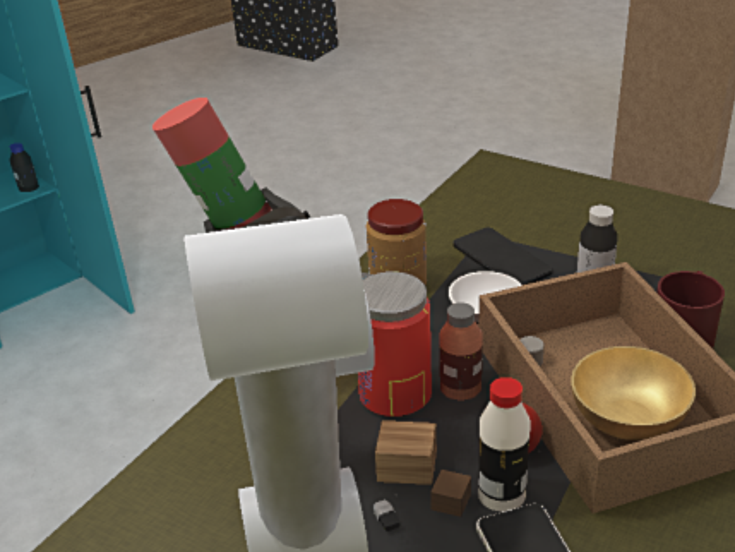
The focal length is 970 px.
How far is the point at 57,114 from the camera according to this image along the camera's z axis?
2367 mm

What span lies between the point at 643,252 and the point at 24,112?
1731 millimetres

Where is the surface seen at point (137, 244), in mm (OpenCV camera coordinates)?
(-649, -87, 2860)

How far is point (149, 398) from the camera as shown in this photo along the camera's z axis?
2.283 meters

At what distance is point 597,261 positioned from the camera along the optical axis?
4.036ft

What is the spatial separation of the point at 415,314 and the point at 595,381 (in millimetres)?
233

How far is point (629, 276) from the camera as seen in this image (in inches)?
46.09

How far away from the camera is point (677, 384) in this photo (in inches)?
41.42

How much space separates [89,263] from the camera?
263.7cm

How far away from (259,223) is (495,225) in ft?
1.975

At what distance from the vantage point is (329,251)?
20.98 inches

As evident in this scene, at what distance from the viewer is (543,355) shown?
1158 mm

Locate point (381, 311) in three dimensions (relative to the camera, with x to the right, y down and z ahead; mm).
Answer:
(15, 37, 1006)

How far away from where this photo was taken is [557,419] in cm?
98.5

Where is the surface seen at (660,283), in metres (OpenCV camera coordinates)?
(0.352, 0.008, 1.140)

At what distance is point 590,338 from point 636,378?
10.8cm
